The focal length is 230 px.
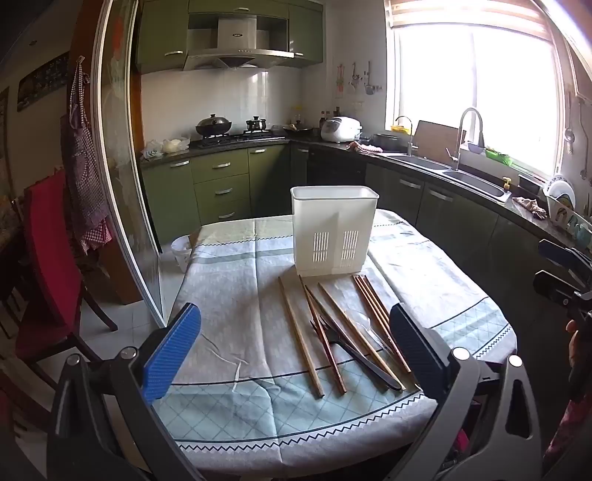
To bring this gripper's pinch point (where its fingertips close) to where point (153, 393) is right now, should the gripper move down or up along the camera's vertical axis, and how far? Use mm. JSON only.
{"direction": "down", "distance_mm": 20}

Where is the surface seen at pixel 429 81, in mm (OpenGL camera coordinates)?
(1056, 1256, -1208)

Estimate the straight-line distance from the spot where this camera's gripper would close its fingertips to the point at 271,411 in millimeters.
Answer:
190

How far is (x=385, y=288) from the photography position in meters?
0.405

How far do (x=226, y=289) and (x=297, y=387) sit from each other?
0.754 feet

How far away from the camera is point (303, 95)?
2.232 metres

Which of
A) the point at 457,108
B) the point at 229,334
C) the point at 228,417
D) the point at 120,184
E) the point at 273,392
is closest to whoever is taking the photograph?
the point at 228,417

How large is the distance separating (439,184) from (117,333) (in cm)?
197.6

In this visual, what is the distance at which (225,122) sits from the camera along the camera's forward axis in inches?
67.43

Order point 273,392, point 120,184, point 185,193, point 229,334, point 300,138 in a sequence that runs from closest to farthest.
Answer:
point 273,392, point 229,334, point 120,184, point 185,193, point 300,138

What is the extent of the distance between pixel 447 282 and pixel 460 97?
1.570 m

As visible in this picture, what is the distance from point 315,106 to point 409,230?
6.863ft

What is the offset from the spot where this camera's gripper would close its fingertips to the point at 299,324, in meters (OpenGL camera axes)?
(0.009, -0.093, -0.209)

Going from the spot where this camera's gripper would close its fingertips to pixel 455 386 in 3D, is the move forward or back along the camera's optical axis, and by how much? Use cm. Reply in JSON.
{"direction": "back", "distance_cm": 8.2}

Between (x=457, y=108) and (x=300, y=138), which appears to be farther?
(x=300, y=138)

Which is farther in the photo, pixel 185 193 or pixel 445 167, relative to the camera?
pixel 185 193

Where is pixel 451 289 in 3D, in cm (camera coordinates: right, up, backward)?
(32.9, -9.9, -38.7)

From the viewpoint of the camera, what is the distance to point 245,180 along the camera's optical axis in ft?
6.187

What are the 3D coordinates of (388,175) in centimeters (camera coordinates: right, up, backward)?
(52.0, 37.1, -114.6)

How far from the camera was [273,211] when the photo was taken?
2189 mm

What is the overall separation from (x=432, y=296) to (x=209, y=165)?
5.723 ft

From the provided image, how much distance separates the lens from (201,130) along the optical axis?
168.0 cm

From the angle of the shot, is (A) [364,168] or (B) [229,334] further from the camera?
(A) [364,168]

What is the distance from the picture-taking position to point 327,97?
195.2 centimetres

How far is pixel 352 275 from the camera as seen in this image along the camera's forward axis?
0.438 m

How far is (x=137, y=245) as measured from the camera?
1.026 meters

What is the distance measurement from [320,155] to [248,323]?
4.956 feet
